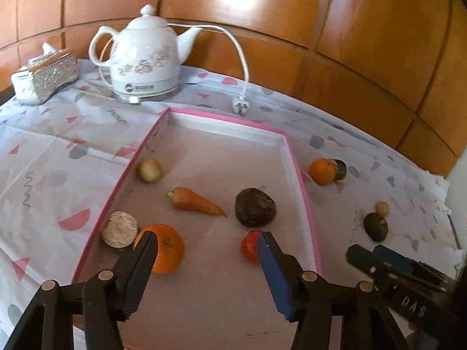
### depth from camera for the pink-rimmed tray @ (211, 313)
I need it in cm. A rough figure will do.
Its depth is about 14 centimeters.

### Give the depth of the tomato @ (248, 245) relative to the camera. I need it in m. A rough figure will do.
It's about 0.17 meters away.

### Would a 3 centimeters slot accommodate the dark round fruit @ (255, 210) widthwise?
No.

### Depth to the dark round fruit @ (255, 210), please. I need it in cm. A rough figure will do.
That's 19 centimeters.

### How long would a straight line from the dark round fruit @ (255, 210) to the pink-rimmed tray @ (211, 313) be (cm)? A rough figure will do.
Somewhere around 10 centimeters.

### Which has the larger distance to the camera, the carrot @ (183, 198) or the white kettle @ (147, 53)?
Looks like the white kettle.

